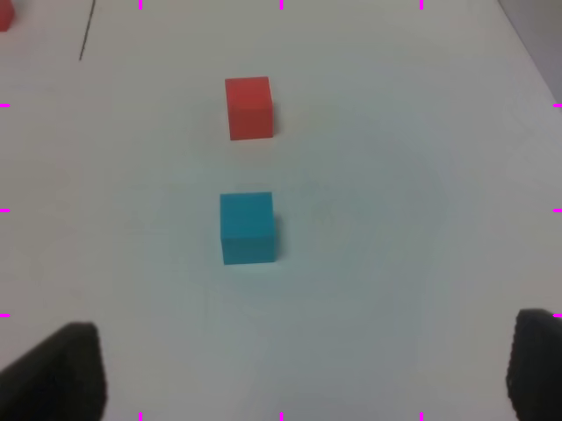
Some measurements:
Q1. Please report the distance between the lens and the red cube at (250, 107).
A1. 0.483 metres

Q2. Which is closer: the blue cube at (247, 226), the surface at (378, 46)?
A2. the blue cube at (247, 226)

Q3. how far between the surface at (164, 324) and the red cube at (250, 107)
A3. 0.206 metres

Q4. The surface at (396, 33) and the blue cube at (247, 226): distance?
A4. 0.366 metres

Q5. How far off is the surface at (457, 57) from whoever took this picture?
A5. 0.617 metres

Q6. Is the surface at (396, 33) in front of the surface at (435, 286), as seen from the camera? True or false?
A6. false

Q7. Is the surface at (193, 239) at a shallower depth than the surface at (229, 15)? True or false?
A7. true

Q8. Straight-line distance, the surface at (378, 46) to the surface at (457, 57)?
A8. 0.090 metres

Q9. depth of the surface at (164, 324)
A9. 0.397 metres

